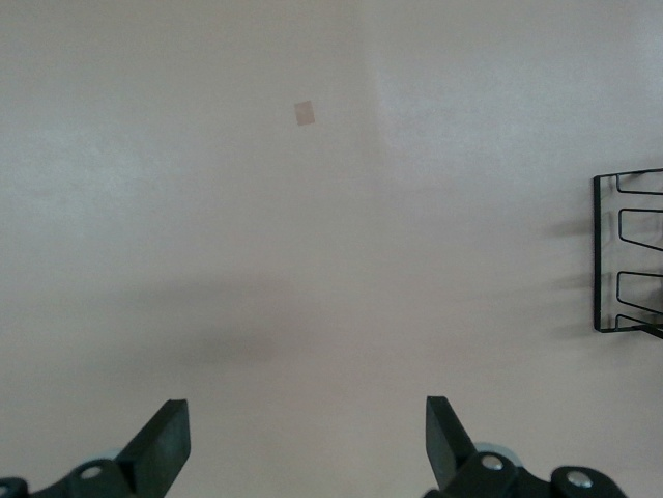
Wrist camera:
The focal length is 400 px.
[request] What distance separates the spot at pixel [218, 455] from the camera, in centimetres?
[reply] Looks like 62.2 centimetres.
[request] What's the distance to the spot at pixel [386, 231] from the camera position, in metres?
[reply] I'd estimate 0.571 metres.
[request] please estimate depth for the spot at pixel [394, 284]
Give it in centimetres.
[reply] 58.1 centimetres or so.
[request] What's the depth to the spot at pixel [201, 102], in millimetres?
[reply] Somewhere near 547 millimetres.
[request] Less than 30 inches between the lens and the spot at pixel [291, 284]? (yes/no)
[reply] Yes.
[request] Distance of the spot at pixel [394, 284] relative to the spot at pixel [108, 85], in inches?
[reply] approx 19.0 inches
